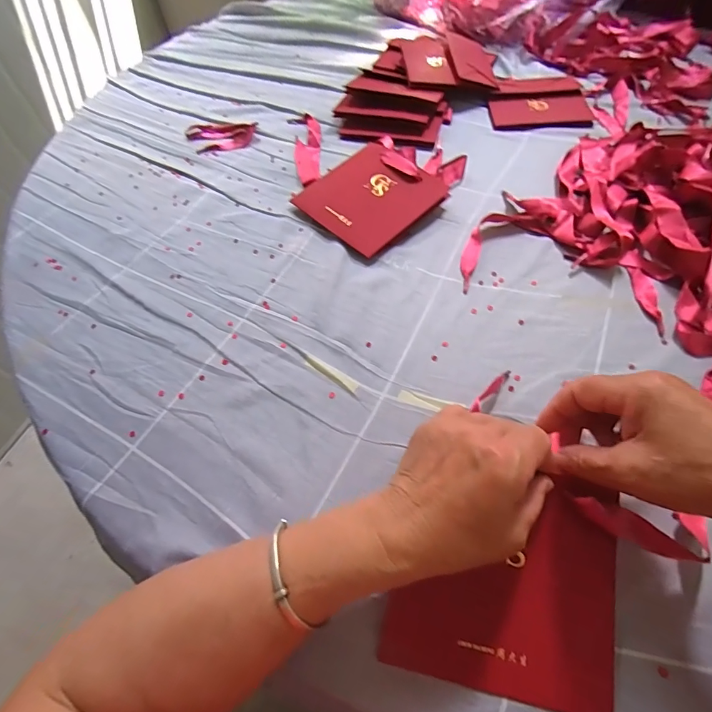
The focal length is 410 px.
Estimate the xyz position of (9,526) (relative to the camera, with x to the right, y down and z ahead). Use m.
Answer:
(-1.090, 0.538, 1.291)

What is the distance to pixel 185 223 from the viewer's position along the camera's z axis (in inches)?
20.35

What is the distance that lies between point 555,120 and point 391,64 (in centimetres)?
29.7

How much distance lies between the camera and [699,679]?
250mm

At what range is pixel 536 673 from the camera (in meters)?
0.248

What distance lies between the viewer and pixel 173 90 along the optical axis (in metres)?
0.740

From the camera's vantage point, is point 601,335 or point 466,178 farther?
point 466,178

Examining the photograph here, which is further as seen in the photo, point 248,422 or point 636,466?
point 248,422

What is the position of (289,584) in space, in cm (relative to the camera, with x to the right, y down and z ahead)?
(-3.6, 12.4, 22.2)

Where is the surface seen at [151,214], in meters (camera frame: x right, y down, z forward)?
(-0.264, -0.183, 0.529)

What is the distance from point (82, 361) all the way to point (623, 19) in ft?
3.475

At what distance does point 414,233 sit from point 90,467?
1.299ft

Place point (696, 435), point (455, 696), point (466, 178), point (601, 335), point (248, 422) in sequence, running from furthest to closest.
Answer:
point (466, 178) > point (601, 335) > point (248, 422) > point (455, 696) > point (696, 435)

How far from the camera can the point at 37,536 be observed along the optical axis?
1340 mm

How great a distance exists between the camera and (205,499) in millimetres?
320

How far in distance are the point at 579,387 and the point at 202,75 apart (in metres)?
0.852

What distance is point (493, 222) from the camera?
472mm

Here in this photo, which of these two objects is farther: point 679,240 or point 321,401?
point 679,240

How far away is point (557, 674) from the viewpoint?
24.6 centimetres

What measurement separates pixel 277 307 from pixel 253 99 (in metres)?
0.478

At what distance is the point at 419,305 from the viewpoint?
42.0cm

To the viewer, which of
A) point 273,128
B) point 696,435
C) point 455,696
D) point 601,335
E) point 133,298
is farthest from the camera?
point 273,128

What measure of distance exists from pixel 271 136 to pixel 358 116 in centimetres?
13.9
